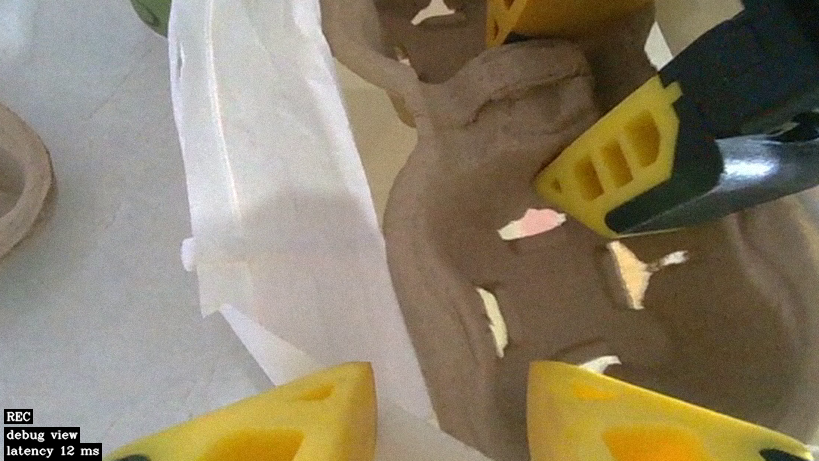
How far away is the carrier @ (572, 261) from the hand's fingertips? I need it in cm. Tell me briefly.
Estimated at 9.3 centimetres.
